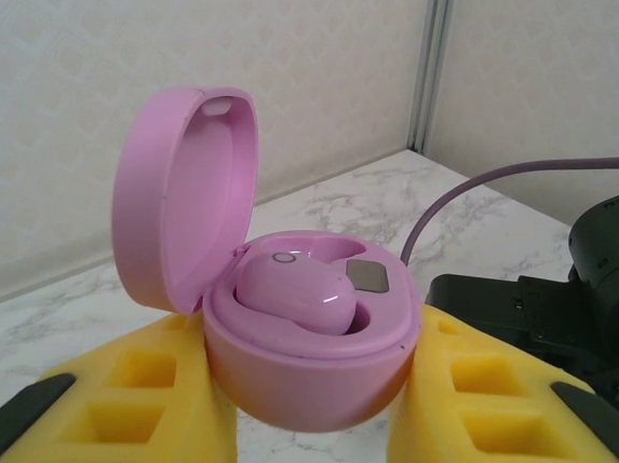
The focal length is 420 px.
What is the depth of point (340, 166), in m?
0.828
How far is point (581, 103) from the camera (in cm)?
66.1
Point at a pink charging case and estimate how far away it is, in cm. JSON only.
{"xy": [310, 366], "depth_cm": 6.5}
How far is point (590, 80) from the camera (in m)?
0.642
